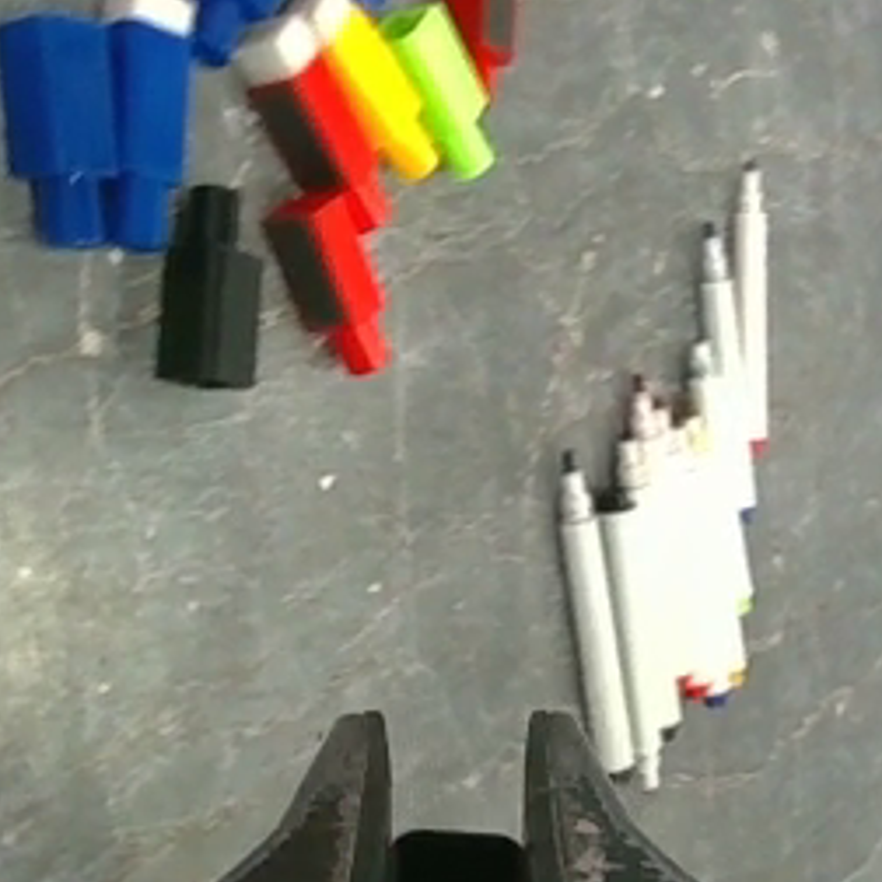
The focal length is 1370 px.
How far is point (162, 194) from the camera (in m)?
0.215
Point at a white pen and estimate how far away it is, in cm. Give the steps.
Position in the image: (575, 509)
Opposite edges: (569, 452), (616, 771)
Size in the image = √((616 - 569)² + (771 - 452)²) = 322 px
Physical size ≈ 8.4 cm
Distance = focal length × physical size / size in the image = 1370 × 8.4 / 322 = 35.7 cm
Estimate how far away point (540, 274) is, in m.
0.322
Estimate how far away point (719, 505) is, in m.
0.381
